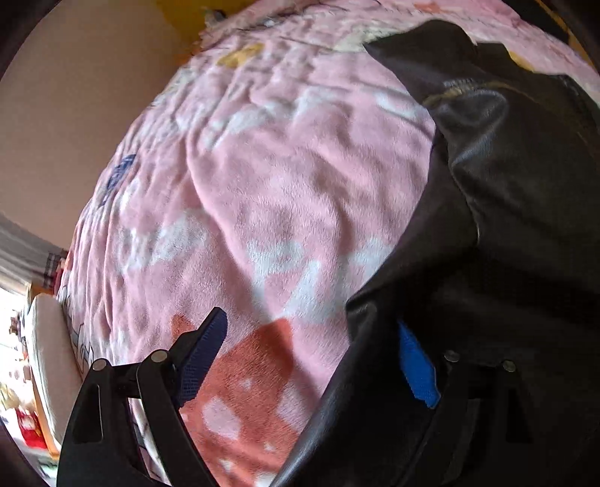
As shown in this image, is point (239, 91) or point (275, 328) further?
point (239, 91)

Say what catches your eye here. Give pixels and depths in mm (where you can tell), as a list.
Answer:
- pink blanket (263, 180): 181 mm
- black jacket (506, 210)

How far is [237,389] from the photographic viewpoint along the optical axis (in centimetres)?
12.4

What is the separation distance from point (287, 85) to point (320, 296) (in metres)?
0.26

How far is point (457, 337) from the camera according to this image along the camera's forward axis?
0.314ft

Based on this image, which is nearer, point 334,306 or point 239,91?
point 334,306

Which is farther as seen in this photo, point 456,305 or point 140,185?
point 140,185

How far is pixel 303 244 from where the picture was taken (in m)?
0.15

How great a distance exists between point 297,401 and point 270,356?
3.3 centimetres

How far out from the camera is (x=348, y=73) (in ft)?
0.70

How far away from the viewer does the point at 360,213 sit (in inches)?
5.69

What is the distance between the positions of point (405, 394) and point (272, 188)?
6.43 inches

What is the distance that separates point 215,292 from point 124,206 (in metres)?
0.24

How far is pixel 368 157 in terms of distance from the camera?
0.516 ft

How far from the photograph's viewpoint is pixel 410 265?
4.11 inches

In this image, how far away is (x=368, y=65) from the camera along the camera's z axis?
0.21 meters

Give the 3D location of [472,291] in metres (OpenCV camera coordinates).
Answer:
(0.096, 0.026, 0.101)

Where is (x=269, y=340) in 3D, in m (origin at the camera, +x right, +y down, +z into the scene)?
(-0.020, 0.059, 0.133)
